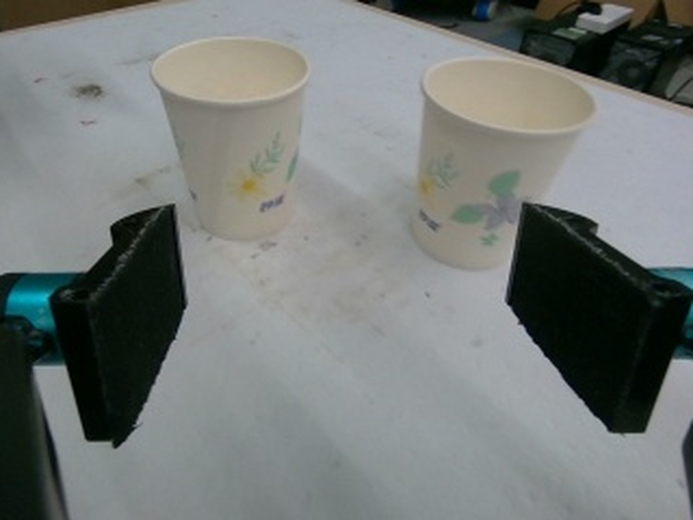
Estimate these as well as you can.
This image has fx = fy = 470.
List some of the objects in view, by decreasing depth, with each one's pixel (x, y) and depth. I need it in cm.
- black electronic box: [559, 42]; 138.3 cm
- white paper cup: [232, 105]; 18.4 cm
- white paper cup: [497, 133]; 17.4 cm

